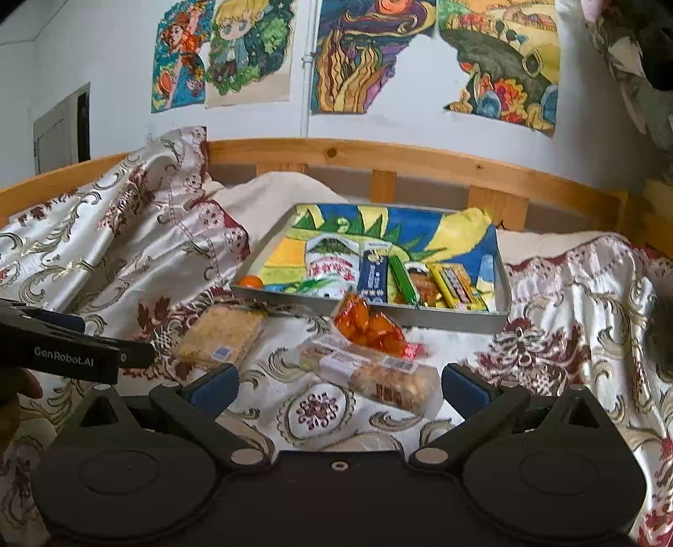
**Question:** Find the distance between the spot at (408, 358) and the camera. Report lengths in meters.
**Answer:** Roughly 0.277 meters.

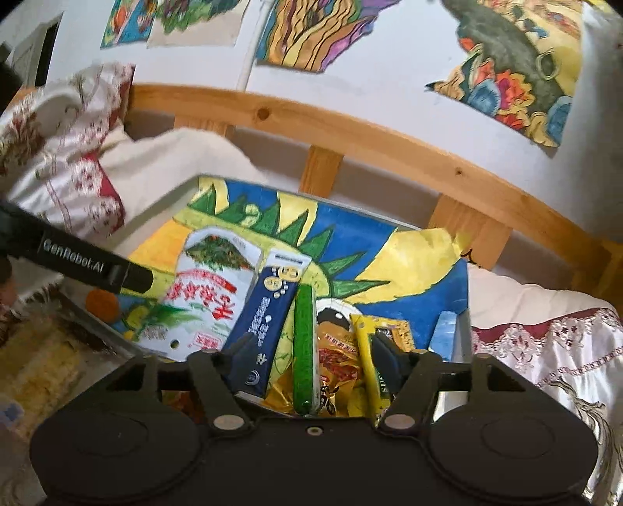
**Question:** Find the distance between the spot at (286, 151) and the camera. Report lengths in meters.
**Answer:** Roughly 0.404 meters.

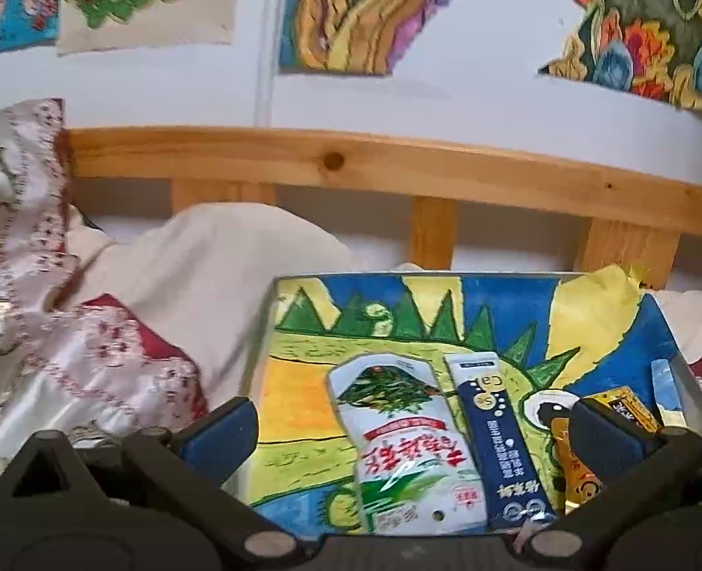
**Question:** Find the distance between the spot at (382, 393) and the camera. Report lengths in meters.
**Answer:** Roughly 0.353 meters.

